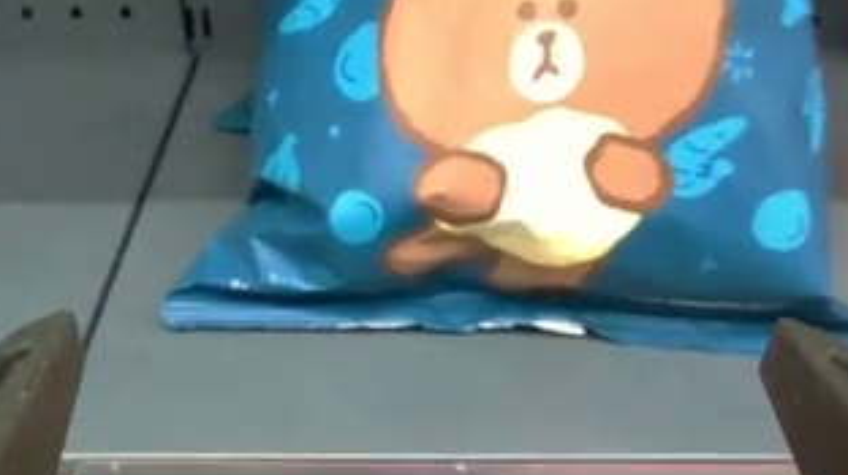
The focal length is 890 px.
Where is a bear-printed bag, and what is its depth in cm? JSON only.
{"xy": [542, 104], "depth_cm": 24.4}
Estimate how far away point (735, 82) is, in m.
0.23
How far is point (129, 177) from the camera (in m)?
0.35
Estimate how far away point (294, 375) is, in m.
0.26
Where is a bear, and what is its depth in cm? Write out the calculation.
Location: (561, 4)
Opposite edges: (384, 86), (713, 86)
Size in pixels = 713 - 384 = 329 px
Real size: about 8.8 cm
Depth = focal length * real size / size in pixels = 890 * 8.8 / 329 = 23.8 cm
